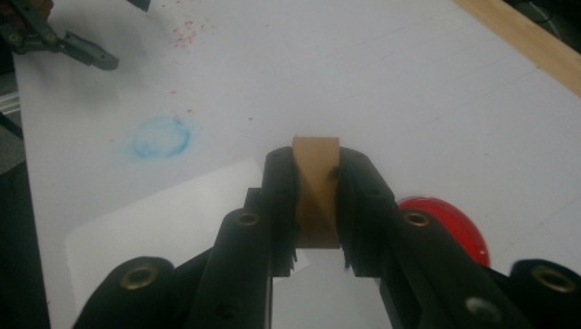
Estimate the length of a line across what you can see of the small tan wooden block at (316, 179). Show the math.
Actual size ≈ 3.6 cm
Endpoints: (316, 137), (316, 247)
Size in pixels = 247 - 137 = 110 px
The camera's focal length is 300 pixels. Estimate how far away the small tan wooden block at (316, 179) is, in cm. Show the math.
Depth = focal length * actual size / size in pixels = 300 * 3.6 / 110 = 9.8 cm
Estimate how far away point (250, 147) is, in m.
0.259
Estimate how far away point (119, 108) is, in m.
0.275
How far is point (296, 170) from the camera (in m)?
0.098
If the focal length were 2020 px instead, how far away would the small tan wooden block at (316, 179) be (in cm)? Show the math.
Depth = focal length * actual size / size in pixels = 2020 * 3.6 / 110 = 66.1 cm
